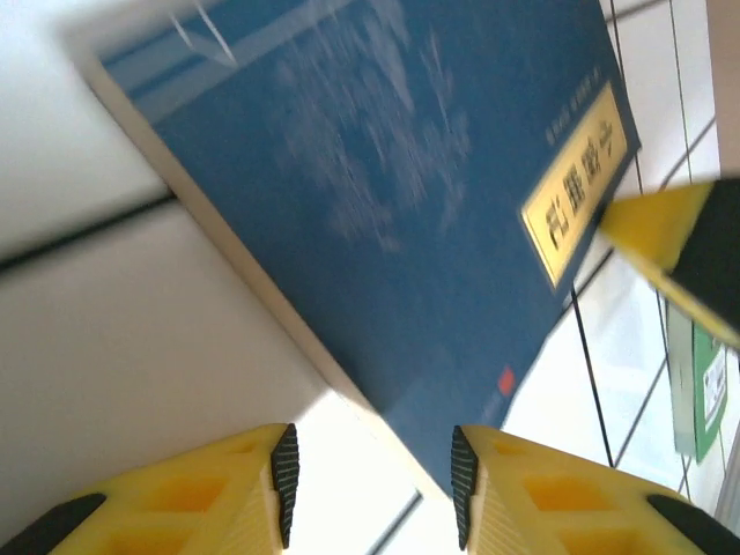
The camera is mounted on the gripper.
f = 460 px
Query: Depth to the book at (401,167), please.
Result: It's about 11 cm away.
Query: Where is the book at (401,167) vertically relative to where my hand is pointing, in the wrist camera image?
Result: Nudge it 5 cm up.
